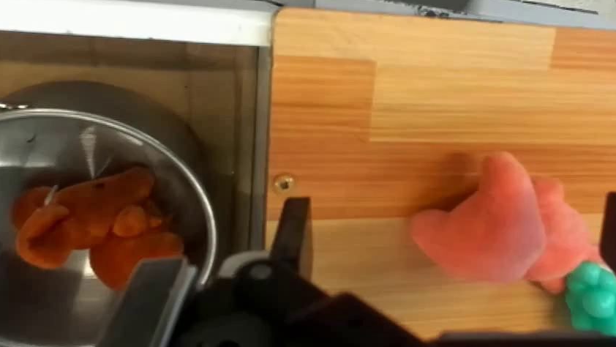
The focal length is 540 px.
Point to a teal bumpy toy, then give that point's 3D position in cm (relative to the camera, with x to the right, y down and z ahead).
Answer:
[609, 310], at (11.8, 5.4, 19.9)

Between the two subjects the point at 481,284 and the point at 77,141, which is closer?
the point at 481,284

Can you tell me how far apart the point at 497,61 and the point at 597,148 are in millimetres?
59

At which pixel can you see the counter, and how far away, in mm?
(431,112), 195 mm

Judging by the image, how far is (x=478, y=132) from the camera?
0.655 feet

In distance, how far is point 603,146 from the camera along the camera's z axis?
0.685 feet

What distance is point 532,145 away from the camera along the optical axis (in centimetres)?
20.4

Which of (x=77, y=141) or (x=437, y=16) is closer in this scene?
(x=437, y=16)

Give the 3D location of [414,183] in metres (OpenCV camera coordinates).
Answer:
(0.041, 0.004, 0.203)

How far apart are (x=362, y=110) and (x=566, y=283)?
11.6 cm

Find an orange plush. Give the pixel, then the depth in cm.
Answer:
(93, 214), 25.5 cm

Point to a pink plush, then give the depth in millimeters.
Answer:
(489, 226), 175 millimeters

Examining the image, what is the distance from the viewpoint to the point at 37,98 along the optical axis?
240mm

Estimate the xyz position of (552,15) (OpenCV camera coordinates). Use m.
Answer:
(0.141, -0.091, 0.293)

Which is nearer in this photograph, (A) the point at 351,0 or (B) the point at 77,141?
(A) the point at 351,0

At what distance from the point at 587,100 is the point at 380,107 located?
8.6cm

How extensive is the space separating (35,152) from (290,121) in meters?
0.142

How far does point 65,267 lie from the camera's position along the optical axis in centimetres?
27.3

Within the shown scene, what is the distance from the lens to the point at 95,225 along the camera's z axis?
9.99 inches

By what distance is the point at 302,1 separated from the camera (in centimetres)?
19.9

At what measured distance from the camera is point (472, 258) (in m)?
0.181
